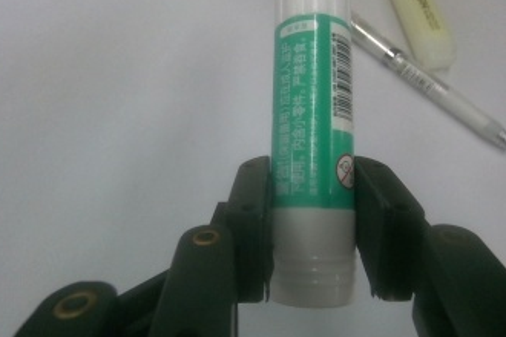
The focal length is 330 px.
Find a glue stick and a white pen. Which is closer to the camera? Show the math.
Glue stick: pixel (313, 215), depth ≈ 9.0 cm
White pen: pixel (445, 97), depth ≈ 19.7 cm
Compare the depths: 9.0 < 19.7
Answer: glue stick
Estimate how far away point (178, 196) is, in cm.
15.9
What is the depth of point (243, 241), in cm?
7.5
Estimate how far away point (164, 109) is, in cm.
17.2
